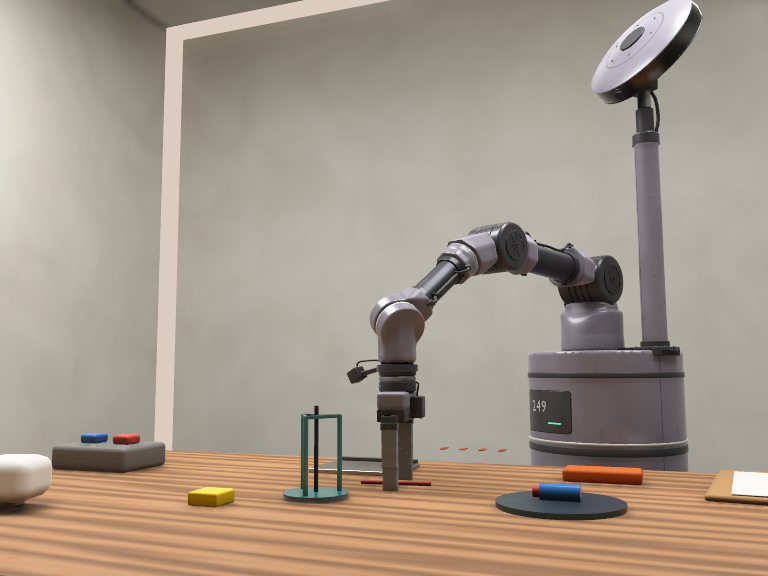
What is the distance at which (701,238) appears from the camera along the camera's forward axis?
2.902 meters

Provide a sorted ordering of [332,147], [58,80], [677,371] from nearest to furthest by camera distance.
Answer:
[677,371]
[58,80]
[332,147]

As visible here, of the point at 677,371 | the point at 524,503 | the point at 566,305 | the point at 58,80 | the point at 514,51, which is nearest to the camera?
the point at 524,503

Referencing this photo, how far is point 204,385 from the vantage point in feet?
11.952

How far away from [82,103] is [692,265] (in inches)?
104.38

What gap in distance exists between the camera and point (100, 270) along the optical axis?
320.8 cm

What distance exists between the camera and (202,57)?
3.854m

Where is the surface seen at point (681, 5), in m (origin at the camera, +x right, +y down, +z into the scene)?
(0.634, -0.602, 1.548)

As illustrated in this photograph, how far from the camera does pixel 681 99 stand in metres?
2.983

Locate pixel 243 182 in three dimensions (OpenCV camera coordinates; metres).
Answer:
(-0.713, -0.536, 3.685)

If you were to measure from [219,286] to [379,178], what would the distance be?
98.9cm

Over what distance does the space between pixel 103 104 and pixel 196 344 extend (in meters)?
1.228

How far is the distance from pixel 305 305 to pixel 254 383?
463 mm

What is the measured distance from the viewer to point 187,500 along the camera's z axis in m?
1.085

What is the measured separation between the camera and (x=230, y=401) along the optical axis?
358.1 centimetres

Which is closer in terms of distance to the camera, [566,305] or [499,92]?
[566,305]

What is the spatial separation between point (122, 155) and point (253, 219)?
2.226 ft

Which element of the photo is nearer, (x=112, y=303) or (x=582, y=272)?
(x=582, y=272)

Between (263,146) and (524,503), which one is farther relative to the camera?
(263,146)

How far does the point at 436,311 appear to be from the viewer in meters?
3.258

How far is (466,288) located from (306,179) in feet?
3.209

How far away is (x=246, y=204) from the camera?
3665mm

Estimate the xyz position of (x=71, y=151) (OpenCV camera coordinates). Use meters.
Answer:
(-1.325, -0.579, 3.077)
